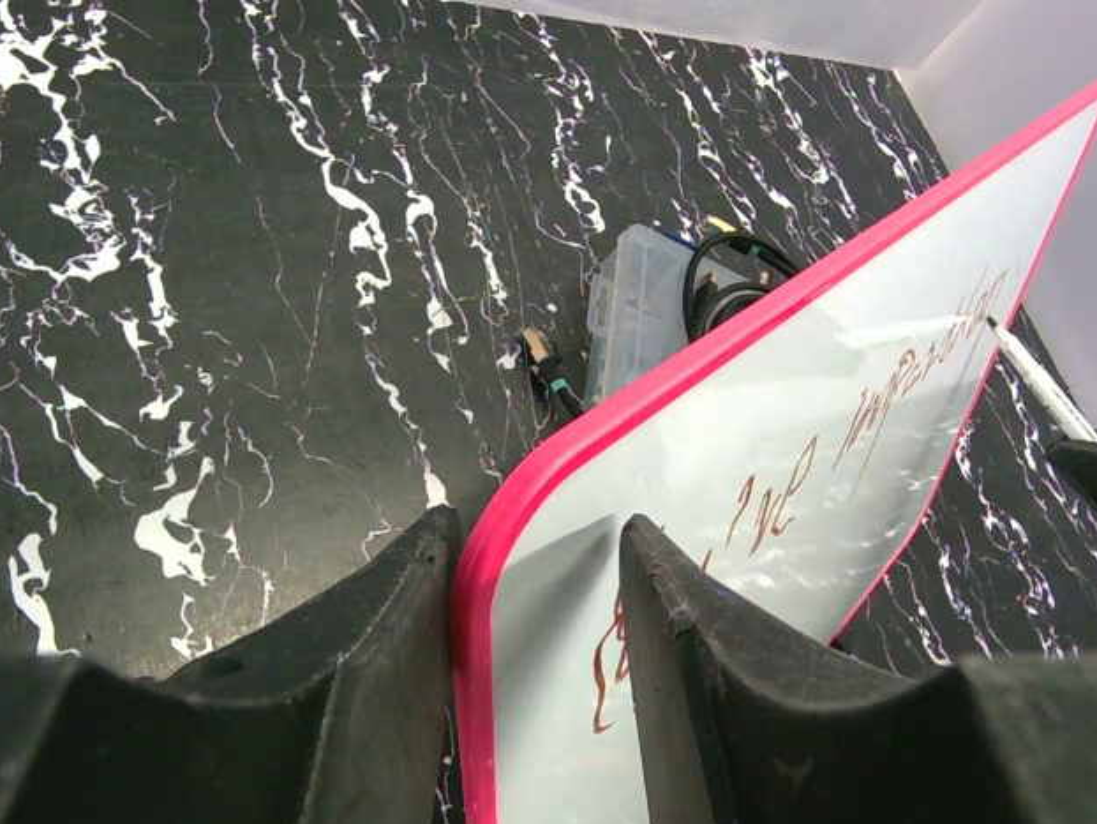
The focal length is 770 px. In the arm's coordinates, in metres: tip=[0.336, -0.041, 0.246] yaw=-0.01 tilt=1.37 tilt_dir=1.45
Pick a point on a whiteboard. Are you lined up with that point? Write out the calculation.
Whiteboard: at (773, 445)
Spot straight below the gripper: (536, 521)
Offset right in the picture ~ 0.078 m
Offset up in the picture ~ 0.039 m
Picture right, in the arm's axes = (cos(yaw), sin(yaw)) = (cos(-0.01), sin(-0.01)) = (1.000, -0.010)
Picture up, in the arm's axes = (-sin(yaw), cos(yaw)) = (0.010, 1.000)
Move = offset right * picture right + offset up * picture up = 0.078 * (1.000, -0.010) + 0.039 * (0.010, 1.000) = (0.078, 0.038) m
Target = tip + move = (0.336, -0.041) + (0.078, 0.038) = (0.414, -0.003) m
Length of the move = sqrt(0.078**2 + 0.038**2) = 0.087 m
Lined up (within 0.02 m)? 0.087 >= 0.02, so no
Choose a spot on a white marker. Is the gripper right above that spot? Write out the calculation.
White marker: at (1059, 404)
Spot straight below the gripper: (536, 521)
Offset right in the picture ~ 0.307 m
Offset up in the picture ~ 0.126 m
Picture right, in the arm's axes = (cos(yaw), sin(yaw)) = (cos(-0.01), sin(-0.01)) = (1.000, -0.010)
Picture up, in the arm's axes = (-sin(yaw), cos(yaw)) = (0.010, 1.000)
Move = offset right * picture right + offset up * picture up = 0.307 * (1.000, -0.010) + 0.126 * (0.010, 1.000) = (0.308, 0.123) m
Target = tip + move = (0.336, -0.041) + (0.308, 0.123) = (0.644, 0.082) m
Length of the move = sqrt(0.308**2 + 0.123**2) = 0.332 m
Lined up (within 0.02 m)? 0.332 >= 0.02, so no
